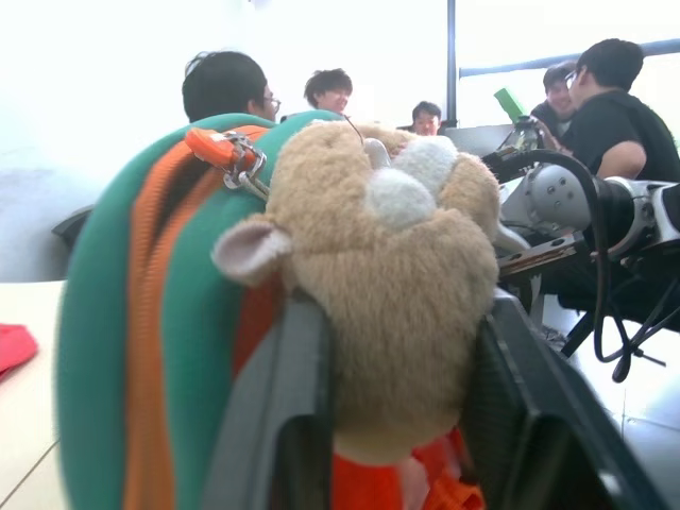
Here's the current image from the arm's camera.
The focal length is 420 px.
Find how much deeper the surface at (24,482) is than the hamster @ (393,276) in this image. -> 0.250 m
